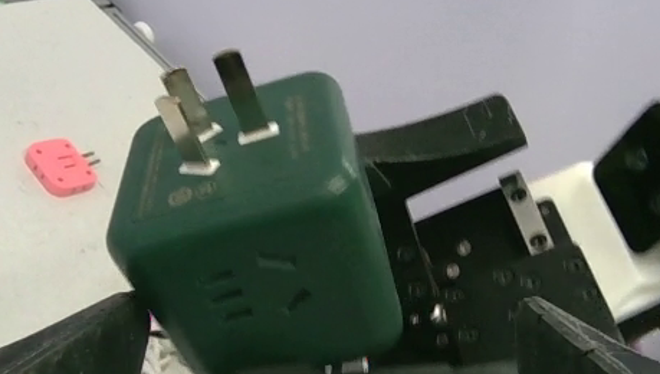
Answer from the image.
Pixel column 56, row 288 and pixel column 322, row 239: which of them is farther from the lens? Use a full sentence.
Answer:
Ranking pixel column 56, row 288 and pixel column 322, row 239 by depth, the farther comes out as pixel column 56, row 288.
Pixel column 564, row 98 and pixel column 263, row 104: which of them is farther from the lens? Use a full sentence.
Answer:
Ranking pixel column 564, row 98 and pixel column 263, row 104 by depth, the farther comes out as pixel column 564, row 98.
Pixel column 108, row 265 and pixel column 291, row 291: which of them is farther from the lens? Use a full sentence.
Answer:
Ranking pixel column 108, row 265 and pixel column 291, row 291 by depth, the farther comes out as pixel column 108, row 265.
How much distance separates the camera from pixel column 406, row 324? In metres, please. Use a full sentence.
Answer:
Pixel column 406, row 324 lies at roughly 0.221 m from the camera.
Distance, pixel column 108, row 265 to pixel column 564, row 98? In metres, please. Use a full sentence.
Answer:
Pixel column 564, row 98 lies at a distance from pixel column 108, row 265 of about 0.587 m.
